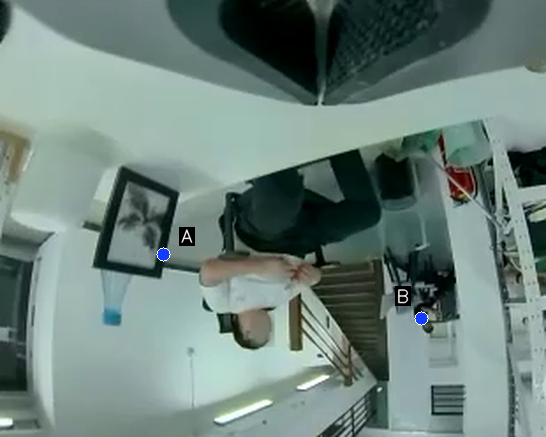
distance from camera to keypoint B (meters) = 4.39
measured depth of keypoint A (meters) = 0.45
